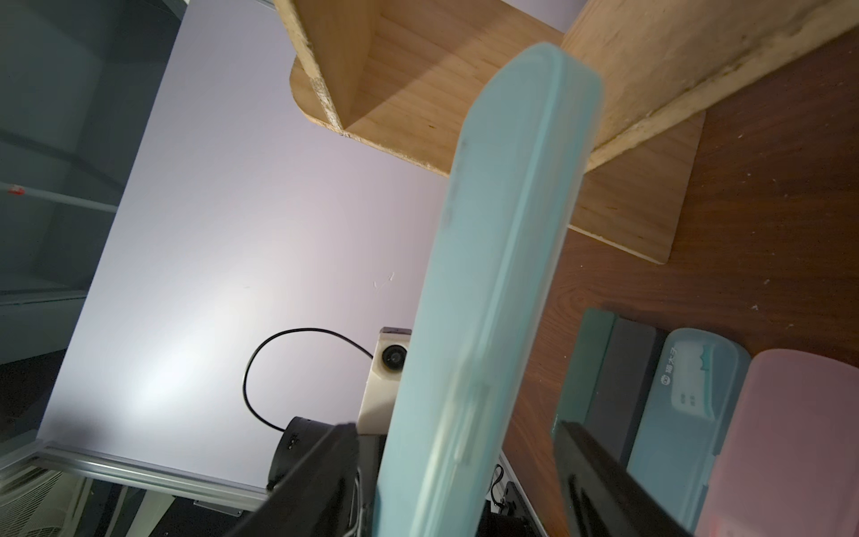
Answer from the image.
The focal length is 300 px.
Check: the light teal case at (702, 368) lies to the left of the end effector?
no

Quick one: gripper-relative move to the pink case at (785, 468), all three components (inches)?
9.5 inches right, 4.9 inches down, 2.7 inches forward

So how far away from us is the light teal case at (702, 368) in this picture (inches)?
11.3 inches

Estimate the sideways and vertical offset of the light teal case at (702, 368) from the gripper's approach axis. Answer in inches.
9.7 inches right, 4.7 inches down

